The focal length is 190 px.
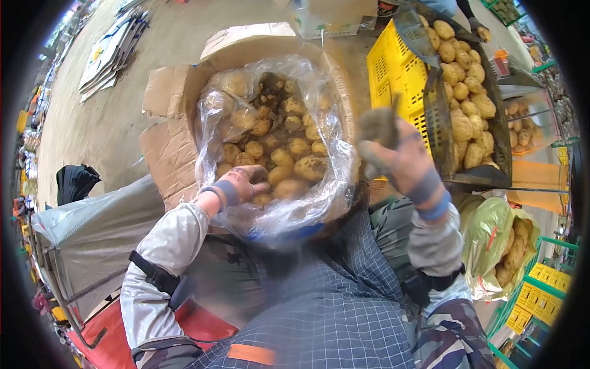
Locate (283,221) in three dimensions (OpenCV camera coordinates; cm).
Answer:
(-3.1, 6.5, 37.6)

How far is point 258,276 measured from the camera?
38.0cm

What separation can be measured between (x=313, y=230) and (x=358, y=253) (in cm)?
13.2

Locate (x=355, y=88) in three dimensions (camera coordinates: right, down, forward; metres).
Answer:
(0.290, -0.516, 0.848)

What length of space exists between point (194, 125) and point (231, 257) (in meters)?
0.378

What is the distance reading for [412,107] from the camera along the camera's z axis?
45.7 centimetres

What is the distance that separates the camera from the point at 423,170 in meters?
0.176

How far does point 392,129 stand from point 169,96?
1.729 ft

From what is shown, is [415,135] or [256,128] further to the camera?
[256,128]

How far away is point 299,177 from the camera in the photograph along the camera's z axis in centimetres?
57.6

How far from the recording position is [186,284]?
0.255 meters

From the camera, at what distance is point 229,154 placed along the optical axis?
55.0cm

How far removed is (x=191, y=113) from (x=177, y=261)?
0.412 metres

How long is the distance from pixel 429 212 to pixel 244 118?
0.478 m

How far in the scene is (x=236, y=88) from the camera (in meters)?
0.452

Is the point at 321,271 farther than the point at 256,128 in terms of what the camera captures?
No

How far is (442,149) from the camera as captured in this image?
32.5 centimetres

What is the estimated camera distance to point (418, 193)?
18.1 centimetres

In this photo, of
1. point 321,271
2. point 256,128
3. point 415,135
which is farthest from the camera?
point 256,128

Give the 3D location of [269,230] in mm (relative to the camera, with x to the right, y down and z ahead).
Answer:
(-58, 85, 375)

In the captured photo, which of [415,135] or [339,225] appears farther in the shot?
[339,225]

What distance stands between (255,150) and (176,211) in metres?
0.317

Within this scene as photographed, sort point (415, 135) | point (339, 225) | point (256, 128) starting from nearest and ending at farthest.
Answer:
point (415, 135)
point (256, 128)
point (339, 225)
